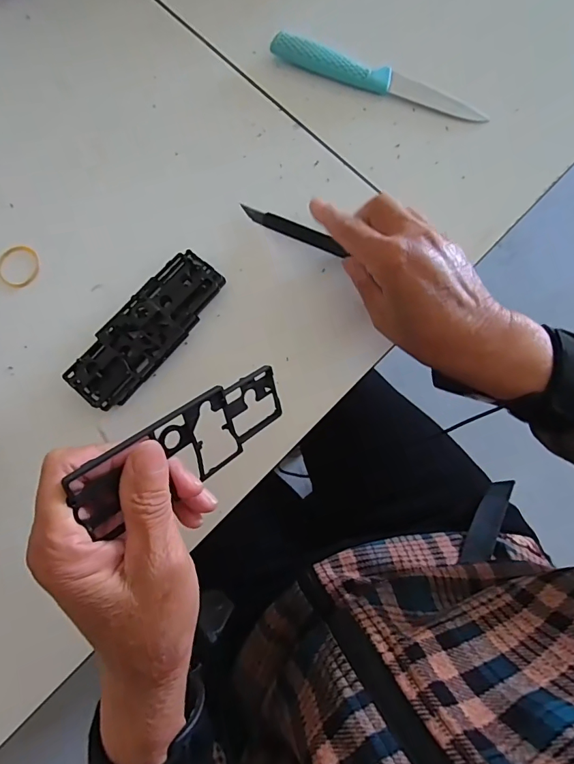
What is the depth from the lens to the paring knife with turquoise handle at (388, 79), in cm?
35.8
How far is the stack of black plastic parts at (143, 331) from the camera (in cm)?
31.8
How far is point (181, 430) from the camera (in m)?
0.223
